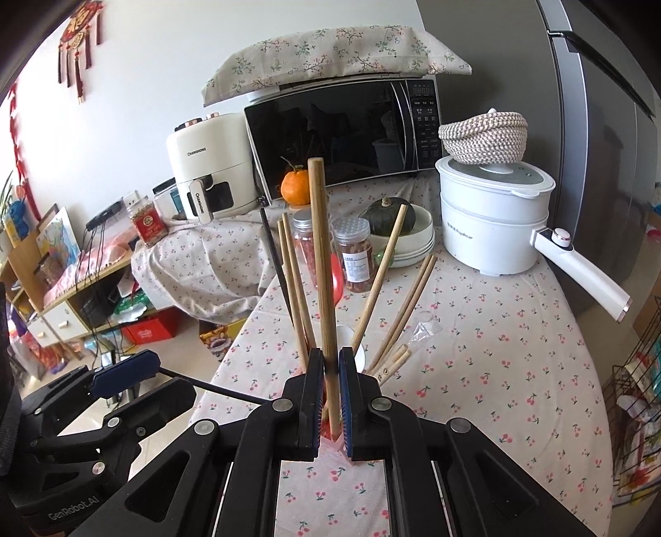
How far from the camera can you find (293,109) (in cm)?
43.4

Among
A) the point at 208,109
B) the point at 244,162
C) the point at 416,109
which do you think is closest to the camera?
the point at 416,109

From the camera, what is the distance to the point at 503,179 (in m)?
0.313

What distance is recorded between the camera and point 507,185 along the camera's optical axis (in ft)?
0.922

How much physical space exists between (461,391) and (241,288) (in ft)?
2.008

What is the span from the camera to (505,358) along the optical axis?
28.0 centimetres

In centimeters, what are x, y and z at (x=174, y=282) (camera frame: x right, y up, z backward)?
(-46.0, 2.3, -64.2)

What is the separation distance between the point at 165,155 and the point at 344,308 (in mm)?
862

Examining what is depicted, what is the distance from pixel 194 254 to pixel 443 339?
621mm

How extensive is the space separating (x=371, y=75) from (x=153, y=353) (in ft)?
1.992

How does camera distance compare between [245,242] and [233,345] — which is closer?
[233,345]

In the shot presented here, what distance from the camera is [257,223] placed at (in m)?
0.605

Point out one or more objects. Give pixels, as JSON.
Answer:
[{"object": "dark green squash", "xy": [388, 217]}, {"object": "thick wooden stick", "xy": [320, 264]}]

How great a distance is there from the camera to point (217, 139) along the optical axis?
0.499 metres

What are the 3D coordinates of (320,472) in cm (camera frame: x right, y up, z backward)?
(-1.3, -19.9, -22.7)

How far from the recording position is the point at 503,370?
268mm

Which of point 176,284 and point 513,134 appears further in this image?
point 176,284

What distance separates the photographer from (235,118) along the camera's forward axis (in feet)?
1.674
